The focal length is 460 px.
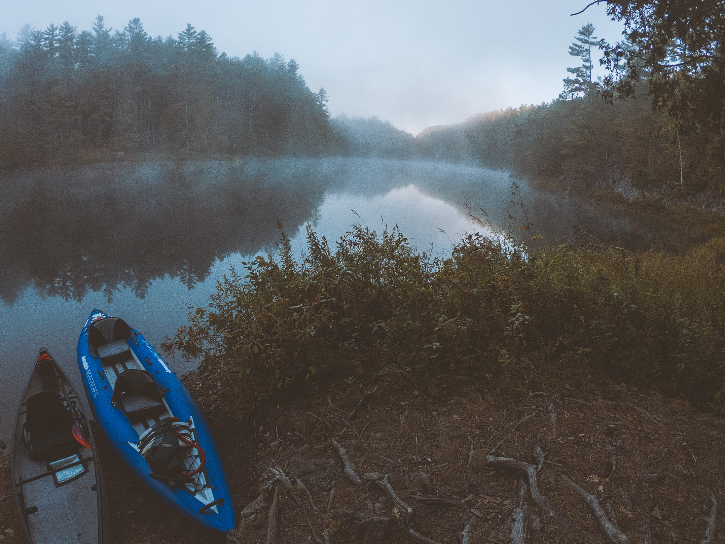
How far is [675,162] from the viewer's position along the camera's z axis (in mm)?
28096

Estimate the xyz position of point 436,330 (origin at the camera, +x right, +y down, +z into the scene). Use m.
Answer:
(0.91, 0.73, 5.78)

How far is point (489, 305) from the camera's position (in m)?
6.02

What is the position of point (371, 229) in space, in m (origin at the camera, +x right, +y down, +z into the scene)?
(0.35, -1.69, 18.36)

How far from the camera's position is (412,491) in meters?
4.21

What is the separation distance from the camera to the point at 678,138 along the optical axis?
23.5 meters

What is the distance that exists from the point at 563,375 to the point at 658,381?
960 mm

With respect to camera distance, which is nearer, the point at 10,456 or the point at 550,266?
the point at 10,456

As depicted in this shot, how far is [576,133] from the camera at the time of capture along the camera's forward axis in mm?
40339

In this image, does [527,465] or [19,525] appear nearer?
[527,465]

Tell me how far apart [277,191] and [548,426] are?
110 ft

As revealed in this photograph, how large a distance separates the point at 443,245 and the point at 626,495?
12.5 metres

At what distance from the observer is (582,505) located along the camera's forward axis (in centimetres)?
375

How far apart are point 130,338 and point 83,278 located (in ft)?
25.0

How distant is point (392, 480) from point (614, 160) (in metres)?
41.9

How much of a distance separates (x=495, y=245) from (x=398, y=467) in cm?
420

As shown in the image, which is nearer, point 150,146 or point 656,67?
point 656,67

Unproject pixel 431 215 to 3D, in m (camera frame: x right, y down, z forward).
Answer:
(3.51, -2.89, 23.78)

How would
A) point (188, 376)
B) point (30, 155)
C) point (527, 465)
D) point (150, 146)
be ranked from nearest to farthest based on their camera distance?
1. point (527, 465)
2. point (188, 376)
3. point (30, 155)
4. point (150, 146)

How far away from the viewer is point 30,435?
222 inches

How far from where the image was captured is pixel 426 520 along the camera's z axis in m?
3.91

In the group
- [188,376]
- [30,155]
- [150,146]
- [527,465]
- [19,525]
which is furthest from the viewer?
[150,146]

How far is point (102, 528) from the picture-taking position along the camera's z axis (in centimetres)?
453
